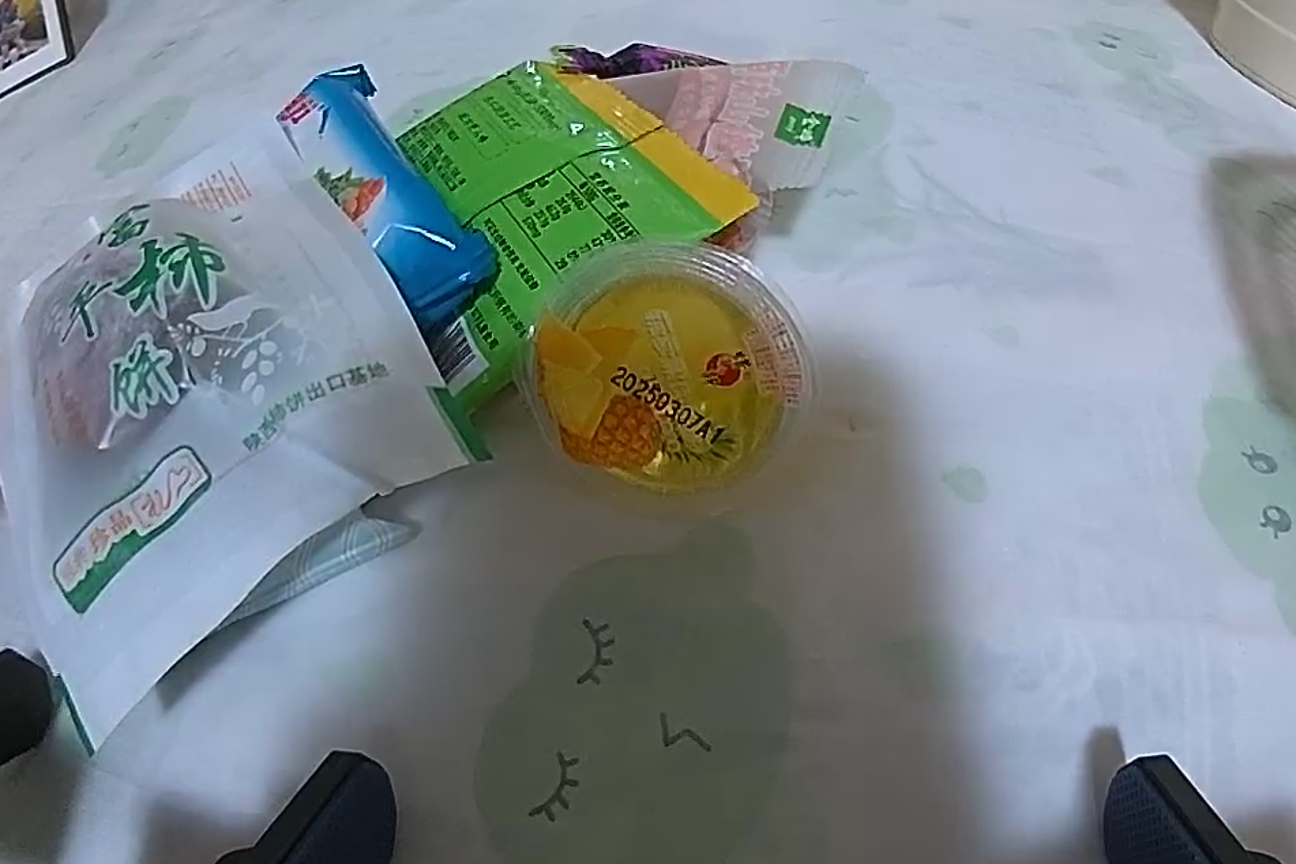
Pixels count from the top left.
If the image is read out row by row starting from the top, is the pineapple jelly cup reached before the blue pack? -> No.
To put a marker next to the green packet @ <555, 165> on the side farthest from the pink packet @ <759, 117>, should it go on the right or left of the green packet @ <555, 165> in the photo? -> Left.
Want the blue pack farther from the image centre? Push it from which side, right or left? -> Right.
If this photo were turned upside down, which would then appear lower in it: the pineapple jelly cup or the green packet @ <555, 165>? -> The green packet.
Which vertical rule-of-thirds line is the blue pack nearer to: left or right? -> Left.
